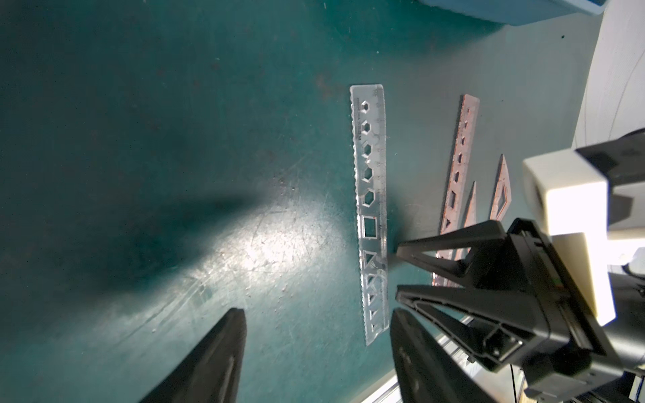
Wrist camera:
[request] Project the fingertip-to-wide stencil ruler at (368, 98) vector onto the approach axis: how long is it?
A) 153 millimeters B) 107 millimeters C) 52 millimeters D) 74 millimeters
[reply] B)
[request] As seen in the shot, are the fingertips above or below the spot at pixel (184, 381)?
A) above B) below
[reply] A)
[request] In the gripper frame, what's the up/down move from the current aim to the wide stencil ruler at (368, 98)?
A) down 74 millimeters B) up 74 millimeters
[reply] B)
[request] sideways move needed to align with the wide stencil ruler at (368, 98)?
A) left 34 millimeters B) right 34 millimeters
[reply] B)
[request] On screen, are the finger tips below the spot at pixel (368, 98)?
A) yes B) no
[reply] A)
